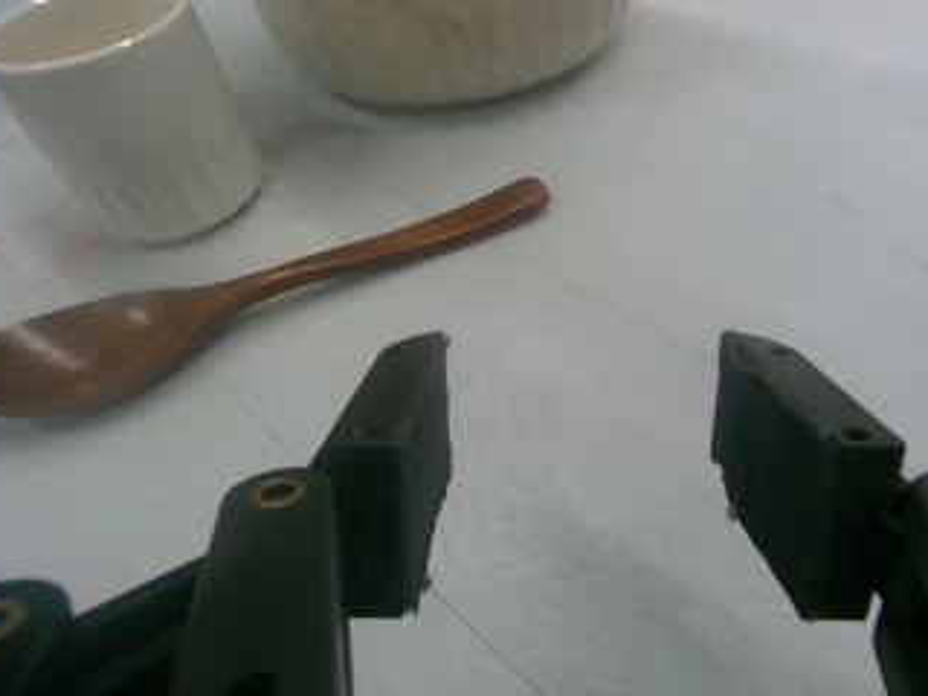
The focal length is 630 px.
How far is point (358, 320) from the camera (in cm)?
19.6
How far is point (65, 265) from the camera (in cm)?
22.7
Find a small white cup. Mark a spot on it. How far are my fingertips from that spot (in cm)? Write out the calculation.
Where the fingertips would meet: at (576, 383), depth ≈ 11.2 cm
Small white cup: at (102, 68), depth ≈ 17.7 cm
Ahead = object depth - fingertip depth = 17.7 - 11.2 = 6.5 cm
Right of the fingertips ≈ -12.9 cm
Down from the fingertips ≈ -8.5 cm
Total distance = sqrt(ahead^2 + right^2 + down^2) = sqrt(6.5^2 + (-12.9)^2 + (-8.5)^2) = 16.8 cm
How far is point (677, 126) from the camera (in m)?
0.250
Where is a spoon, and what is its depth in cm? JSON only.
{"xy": [76, 355], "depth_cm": 18.2}
